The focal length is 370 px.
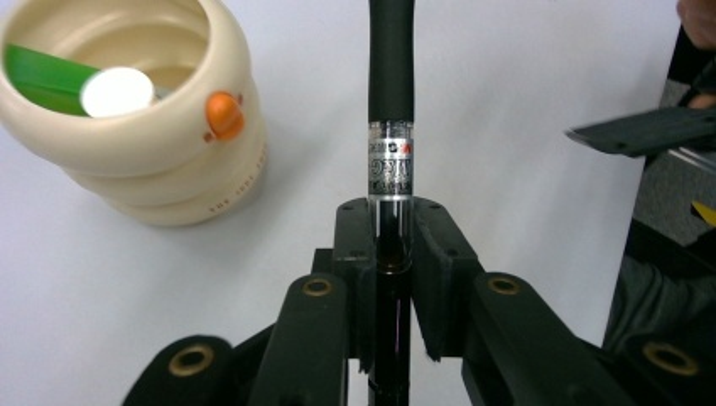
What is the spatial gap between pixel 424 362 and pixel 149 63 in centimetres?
22.1

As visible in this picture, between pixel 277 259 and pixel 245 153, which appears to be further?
pixel 277 259

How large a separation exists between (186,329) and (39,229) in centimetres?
10.6

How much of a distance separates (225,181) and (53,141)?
7.4 cm

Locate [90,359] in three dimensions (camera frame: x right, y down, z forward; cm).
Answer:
(-13.8, 8.1, 18.8)

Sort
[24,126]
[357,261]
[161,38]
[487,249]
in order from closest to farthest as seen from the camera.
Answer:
[357,261], [24,126], [161,38], [487,249]

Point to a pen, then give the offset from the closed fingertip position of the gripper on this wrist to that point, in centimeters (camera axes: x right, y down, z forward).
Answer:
(390, 102), offset (-0.3, -2.8, -3.6)

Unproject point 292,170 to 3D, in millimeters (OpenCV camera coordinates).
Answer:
(-41, -21, 240)

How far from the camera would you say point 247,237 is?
22.0 cm

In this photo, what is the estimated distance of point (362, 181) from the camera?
0.242 meters

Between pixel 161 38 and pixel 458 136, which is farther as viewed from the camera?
pixel 458 136

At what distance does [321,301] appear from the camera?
2.48 inches

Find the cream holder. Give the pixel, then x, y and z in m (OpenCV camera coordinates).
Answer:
[161,161], at (-0.079, -0.017, 0.148)

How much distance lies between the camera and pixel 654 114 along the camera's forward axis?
0.144 meters

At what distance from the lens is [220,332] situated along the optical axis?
0.199 meters

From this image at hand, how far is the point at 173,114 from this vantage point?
0.138m

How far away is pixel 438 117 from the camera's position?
0.879 ft

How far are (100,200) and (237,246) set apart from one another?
0.088 meters

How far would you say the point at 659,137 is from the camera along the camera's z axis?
13.3 cm
